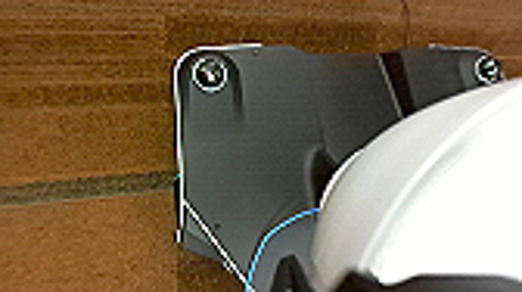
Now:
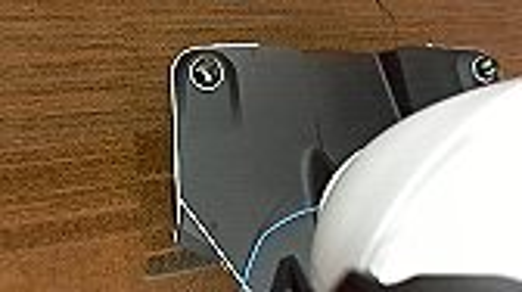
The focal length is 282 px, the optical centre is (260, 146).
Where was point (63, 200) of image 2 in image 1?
[98, 68]
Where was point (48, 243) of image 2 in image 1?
[82, 105]
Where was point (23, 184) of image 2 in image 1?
[62, 49]
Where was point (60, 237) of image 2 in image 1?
[94, 100]
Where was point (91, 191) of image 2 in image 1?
[124, 62]
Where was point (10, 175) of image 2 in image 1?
[51, 40]
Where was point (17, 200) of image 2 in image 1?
[56, 63]
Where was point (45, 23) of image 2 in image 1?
out of view
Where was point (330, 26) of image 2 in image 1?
out of view
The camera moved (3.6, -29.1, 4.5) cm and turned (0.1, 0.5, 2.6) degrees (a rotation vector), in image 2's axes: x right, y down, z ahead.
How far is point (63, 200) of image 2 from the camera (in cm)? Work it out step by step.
Same point in image 1: (98, 68)
Lens distortion: small
With the camera's turn undone = (98, 68) rotated by (-0.1, -0.5, -2.6) degrees = (91, 76)
Disparity in y = 76 - 200 = -124 px
Pixels from centre = 76 - 146 = -70 px
Depth = (focal length * move down - pixels from centre * move ahead) / disparity = (282 * (-29.1) - (-70) * 4.5) / (-124) = (-8206.2 - (-315)) / (-124) = -7891.2 / (-124) = 63.6 cm
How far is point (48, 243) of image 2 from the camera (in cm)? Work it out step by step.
Same point in image 1: (82, 105)
Lens distortion: small
With the camera's turn undone = (82, 105) rotated by (-0.1, -0.5, -2.6) degrees = (77, 113)
Disparity in y = 113 - 243 = -130 px
Pixels from centre = 113 - 146 = -33 px
Depth = (focal length * move down - pixels from centre * move ahead) / disparity = (282 * (-29.1) - (-33) * 4.5) / (-130) = (-8206.2 - (-148.5)) / (-130) = -8057.7 / (-130) = 62.0 cm
